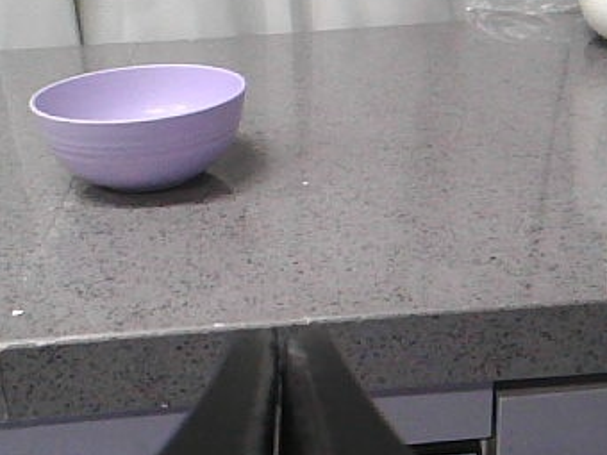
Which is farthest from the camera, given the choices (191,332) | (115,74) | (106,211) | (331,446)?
(115,74)

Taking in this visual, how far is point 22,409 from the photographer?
40.1 cm

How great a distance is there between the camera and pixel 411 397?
435 millimetres

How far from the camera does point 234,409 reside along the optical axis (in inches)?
3.71

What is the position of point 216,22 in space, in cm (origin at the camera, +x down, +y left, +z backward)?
(-22.9, 9.7, -97.6)

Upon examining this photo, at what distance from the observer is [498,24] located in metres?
0.957

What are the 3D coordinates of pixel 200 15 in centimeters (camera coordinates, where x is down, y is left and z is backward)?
(-23.6, 11.4, -97.3)

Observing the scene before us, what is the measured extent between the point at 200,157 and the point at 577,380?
0.239 meters

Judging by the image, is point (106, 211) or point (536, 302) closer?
point (536, 302)

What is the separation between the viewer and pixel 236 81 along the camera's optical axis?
56.4 cm

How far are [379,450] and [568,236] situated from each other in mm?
395

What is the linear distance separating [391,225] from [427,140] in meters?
0.149

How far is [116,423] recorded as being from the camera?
1.391 feet

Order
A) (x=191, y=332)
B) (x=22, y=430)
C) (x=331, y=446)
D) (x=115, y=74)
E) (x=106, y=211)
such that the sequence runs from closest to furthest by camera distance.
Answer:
(x=331, y=446), (x=191, y=332), (x=22, y=430), (x=106, y=211), (x=115, y=74)

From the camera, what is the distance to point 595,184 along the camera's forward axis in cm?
52.5

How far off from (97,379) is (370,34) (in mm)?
639

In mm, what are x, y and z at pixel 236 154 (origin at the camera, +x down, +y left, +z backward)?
(-50, 46, -603)

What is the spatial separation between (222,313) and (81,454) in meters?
0.102

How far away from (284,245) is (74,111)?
198 mm

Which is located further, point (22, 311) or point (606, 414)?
point (606, 414)

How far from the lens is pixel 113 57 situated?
901 millimetres

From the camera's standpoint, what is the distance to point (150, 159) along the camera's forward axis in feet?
1.649

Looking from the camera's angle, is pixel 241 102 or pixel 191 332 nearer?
pixel 191 332
